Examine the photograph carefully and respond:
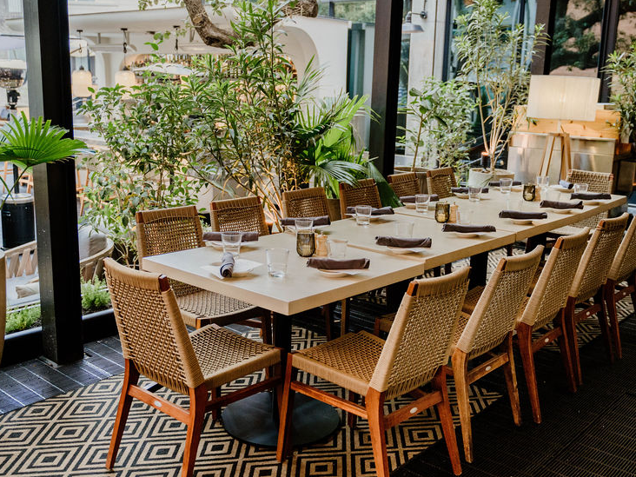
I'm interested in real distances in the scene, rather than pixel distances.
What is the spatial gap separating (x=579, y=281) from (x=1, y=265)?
2.98 metres

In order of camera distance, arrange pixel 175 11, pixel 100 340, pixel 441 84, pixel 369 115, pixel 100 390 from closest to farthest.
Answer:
pixel 100 390, pixel 100 340, pixel 369 115, pixel 441 84, pixel 175 11

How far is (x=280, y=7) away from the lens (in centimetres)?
523

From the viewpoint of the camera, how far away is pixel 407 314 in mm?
2370

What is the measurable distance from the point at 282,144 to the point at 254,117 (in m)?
0.28

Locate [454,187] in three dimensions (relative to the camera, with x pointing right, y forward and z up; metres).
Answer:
(1.10, 5.52, 0.41)

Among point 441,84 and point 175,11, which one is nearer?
point 441,84

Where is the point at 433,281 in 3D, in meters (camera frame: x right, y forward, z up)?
(0.40, 2.39, -0.15)

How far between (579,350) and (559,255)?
1.41 m

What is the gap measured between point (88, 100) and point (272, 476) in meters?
3.06

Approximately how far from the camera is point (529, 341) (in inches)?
131

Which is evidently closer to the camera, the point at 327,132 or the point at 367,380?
the point at 367,380

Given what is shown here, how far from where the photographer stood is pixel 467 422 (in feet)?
9.79

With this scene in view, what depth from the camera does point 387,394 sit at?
2.54 meters

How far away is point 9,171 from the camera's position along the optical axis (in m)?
11.7

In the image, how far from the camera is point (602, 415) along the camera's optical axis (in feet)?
11.4

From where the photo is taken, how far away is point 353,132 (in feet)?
17.3

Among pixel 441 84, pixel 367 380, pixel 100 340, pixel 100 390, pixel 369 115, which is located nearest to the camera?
pixel 367 380

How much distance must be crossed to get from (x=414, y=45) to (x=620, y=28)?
10.4ft

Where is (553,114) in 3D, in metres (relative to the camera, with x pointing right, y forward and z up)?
(2.08, 6.05, 1.10)

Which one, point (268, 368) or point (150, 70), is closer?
point (268, 368)

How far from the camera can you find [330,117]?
4.96 meters

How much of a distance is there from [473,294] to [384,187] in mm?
1649
